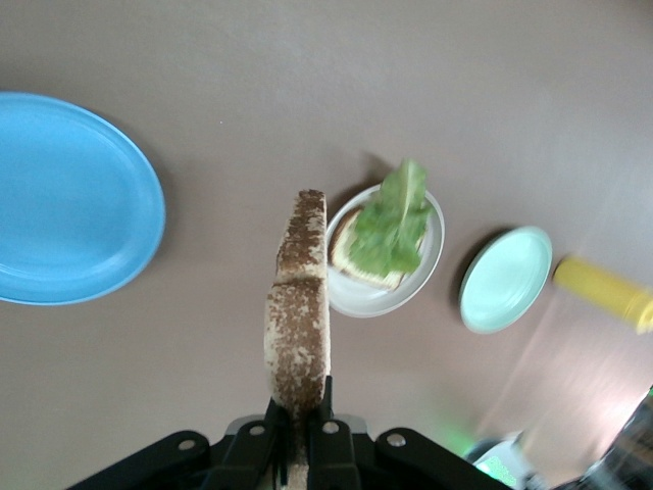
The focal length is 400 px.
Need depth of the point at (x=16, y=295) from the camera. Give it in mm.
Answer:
Roughly 383 mm.
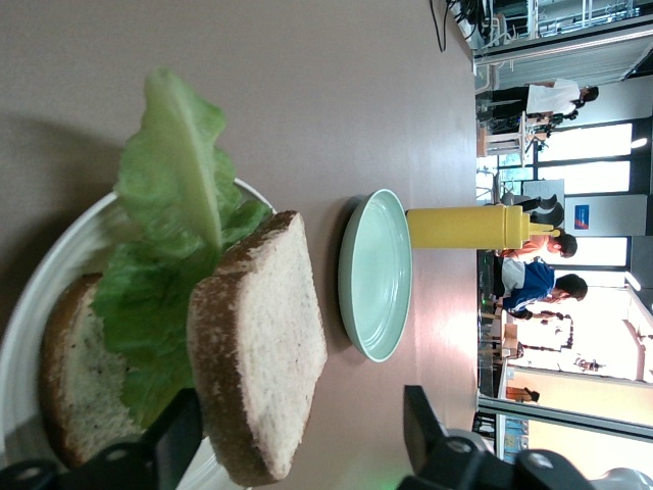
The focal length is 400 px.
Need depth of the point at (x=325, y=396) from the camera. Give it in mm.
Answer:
Roughly 391 mm.
